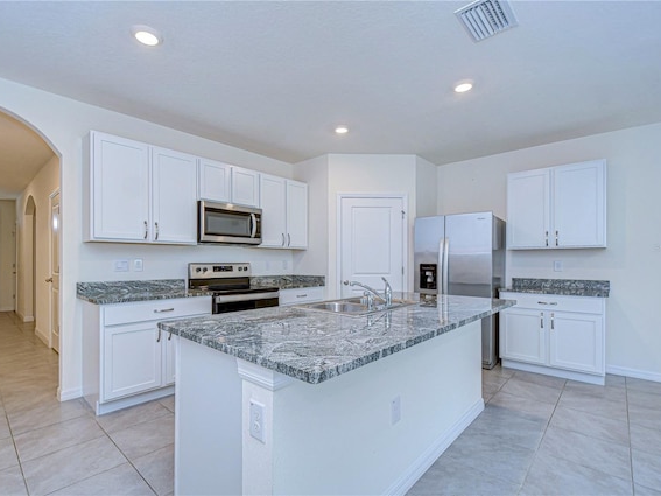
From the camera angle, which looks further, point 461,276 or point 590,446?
point 461,276

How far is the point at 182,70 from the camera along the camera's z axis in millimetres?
2346

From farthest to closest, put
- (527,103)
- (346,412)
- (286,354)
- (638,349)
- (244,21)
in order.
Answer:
(638,349) → (527,103) → (244,21) → (346,412) → (286,354)

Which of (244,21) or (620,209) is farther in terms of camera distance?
(620,209)

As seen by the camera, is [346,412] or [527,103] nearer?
[346,412]

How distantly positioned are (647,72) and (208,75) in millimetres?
3082

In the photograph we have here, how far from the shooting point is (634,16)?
6.15ft

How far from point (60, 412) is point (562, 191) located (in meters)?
4.90

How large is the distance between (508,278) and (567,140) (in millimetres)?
1646

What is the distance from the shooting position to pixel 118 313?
99.7 inches

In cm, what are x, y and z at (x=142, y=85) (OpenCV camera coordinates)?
(-142, -122, 255)

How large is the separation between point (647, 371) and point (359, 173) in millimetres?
3584

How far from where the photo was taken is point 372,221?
4314 mm

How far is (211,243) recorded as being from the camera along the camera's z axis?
11.2 ft

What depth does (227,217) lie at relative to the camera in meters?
3.52

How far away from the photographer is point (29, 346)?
4.37 meters

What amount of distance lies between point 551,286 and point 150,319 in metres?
4.03

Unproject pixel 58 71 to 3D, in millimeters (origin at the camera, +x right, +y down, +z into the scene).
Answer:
(-1913, -1239, 2364)

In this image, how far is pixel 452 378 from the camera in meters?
2.25

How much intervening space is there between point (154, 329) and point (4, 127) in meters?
2.69

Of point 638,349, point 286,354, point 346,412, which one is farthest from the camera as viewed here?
point 638,349

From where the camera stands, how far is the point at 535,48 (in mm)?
2135

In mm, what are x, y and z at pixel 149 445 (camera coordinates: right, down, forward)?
(-1136, 1236, 2123)
